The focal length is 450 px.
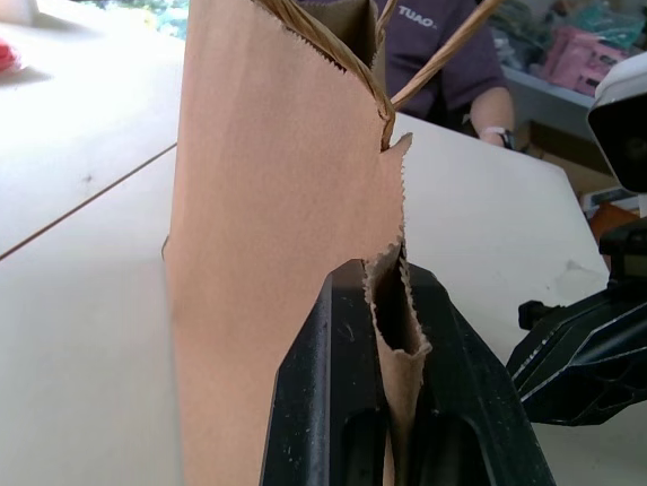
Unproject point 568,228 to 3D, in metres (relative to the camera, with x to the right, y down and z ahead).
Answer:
(0.250, -0.015, 0.447)

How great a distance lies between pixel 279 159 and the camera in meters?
0.118

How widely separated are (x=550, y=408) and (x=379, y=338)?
72mm

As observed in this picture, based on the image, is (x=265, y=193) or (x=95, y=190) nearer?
(x=265, y=193)

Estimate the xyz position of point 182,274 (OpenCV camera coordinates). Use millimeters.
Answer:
(-68, 15, 214)

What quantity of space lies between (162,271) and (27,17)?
1.491 feet

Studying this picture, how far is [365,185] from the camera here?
0.089 m

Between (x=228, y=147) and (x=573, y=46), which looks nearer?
(x=228, y=147)

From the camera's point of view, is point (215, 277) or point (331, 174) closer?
point (331, 174)

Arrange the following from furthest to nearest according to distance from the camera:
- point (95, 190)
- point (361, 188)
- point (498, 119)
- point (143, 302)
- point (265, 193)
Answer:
point (498, 119)
point (95, 190)
point (143, 302)
point (265, 193)
point (361, 188)

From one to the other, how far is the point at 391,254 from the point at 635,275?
0.381 feet

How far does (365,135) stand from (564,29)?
4.972 feet

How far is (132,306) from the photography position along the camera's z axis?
22.7 centimetres

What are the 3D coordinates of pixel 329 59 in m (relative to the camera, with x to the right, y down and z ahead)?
(0.001, -0.040, 0.096)

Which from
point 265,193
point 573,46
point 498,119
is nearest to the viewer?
point 265,193

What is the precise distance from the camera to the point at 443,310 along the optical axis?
2.78 inches

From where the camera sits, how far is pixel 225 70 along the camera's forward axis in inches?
5.75

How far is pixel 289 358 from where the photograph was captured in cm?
6.7

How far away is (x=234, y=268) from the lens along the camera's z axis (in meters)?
0.147

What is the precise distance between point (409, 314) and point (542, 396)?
6.3 cm

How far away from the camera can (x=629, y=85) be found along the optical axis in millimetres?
146

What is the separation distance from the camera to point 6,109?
35.4 cm
